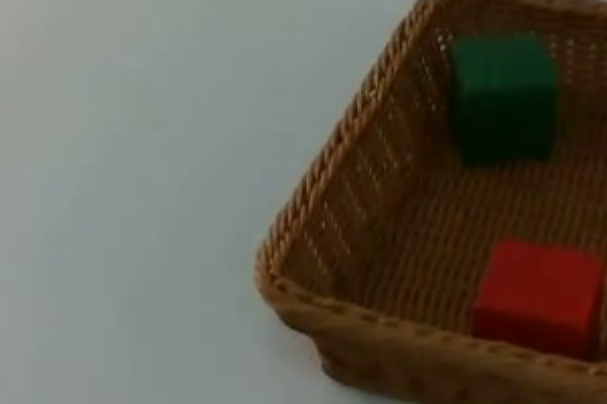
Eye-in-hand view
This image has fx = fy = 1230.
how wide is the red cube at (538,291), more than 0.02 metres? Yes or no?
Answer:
Yes
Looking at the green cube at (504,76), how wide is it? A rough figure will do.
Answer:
0.05 metres
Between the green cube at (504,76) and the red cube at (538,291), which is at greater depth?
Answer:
The green cube
